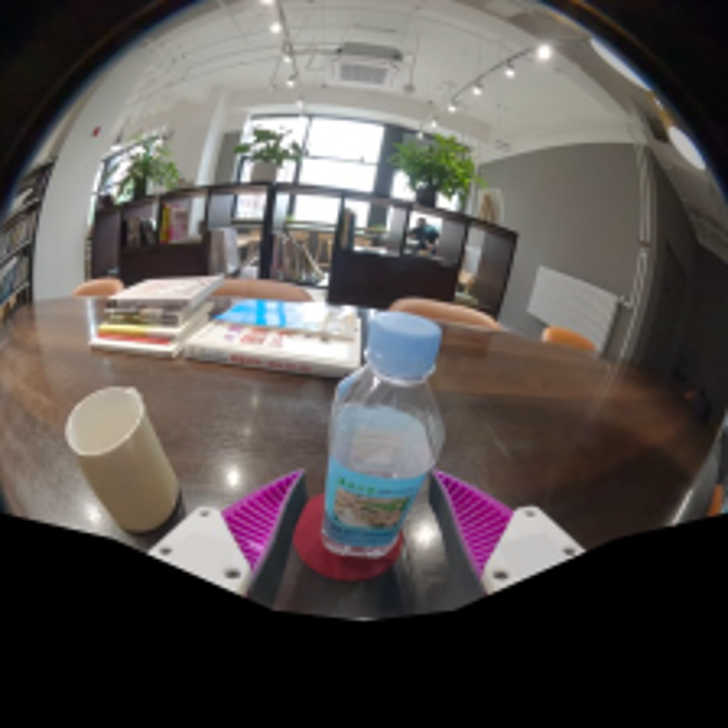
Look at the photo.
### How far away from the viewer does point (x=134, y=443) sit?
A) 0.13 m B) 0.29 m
A

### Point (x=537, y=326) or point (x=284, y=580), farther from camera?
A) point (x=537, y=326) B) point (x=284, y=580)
A

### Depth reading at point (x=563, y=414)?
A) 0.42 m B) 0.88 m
A

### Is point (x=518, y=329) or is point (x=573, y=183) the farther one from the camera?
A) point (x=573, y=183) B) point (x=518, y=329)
B

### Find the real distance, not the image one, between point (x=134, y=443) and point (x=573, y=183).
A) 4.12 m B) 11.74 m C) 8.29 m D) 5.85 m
A

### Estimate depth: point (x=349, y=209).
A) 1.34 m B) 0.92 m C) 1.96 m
A

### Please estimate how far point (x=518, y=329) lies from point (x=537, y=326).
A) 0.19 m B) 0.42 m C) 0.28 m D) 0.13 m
B

